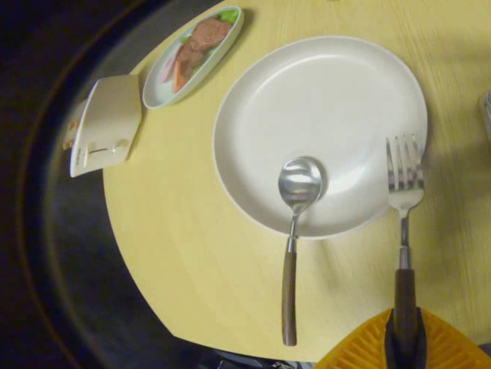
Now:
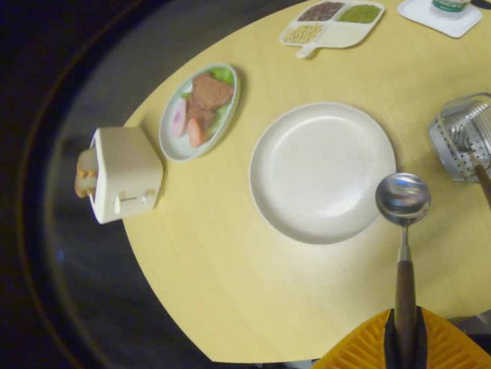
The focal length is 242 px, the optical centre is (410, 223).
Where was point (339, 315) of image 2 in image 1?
[305, 323]
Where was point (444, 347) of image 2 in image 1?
on the gripper
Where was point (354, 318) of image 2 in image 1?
[324, 331]
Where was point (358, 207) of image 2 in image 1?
[353, 188]
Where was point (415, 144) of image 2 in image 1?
[455, 114]
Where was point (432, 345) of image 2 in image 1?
on the gripper
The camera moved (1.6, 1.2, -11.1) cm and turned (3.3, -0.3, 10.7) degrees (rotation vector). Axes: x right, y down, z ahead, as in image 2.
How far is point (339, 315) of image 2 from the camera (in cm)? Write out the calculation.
Same point in image 1: (305, 323)
Lens distortion: too large to triangulate
Depth ≈ 38.3 cm
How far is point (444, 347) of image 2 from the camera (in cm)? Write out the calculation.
Same point in image 1: it moves with the camera, so can't triangulate
Depth ≈ 9.5 cm
